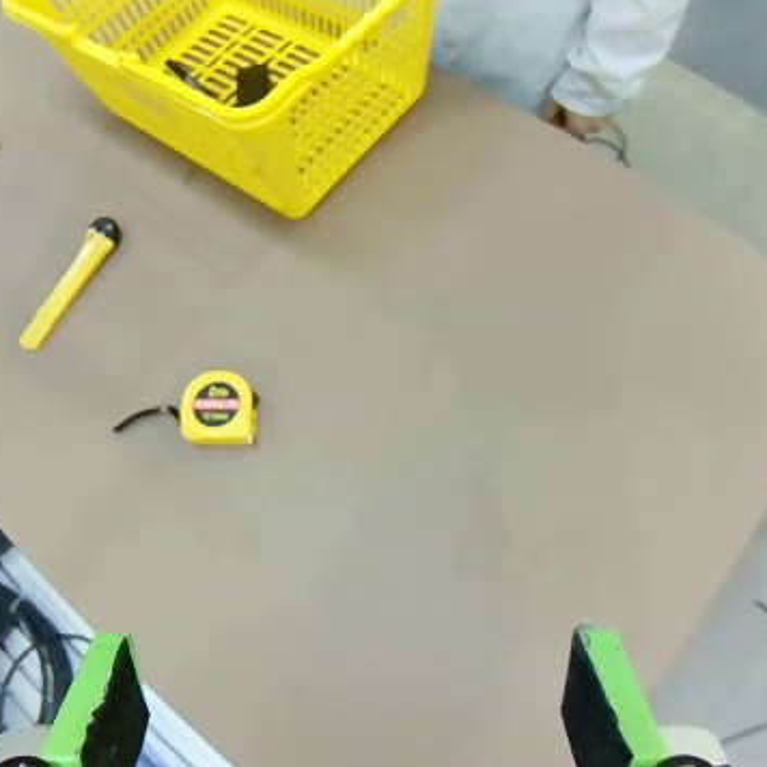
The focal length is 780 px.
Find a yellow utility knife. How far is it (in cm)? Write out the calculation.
Location: (104, 235)
Opposite edges: (21, 343), (113, 223)
Size in pixels = sqrt((113 - 21)**2 + (343 - 223)**2) = 151 px
Actual size ~ 14.0 cm
Distance = focal length * actual size / size in pixels = 780 * 14.0 / 151 = 72.3 cm
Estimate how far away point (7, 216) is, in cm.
74.8
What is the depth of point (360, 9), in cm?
67.6
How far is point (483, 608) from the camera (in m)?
0.55
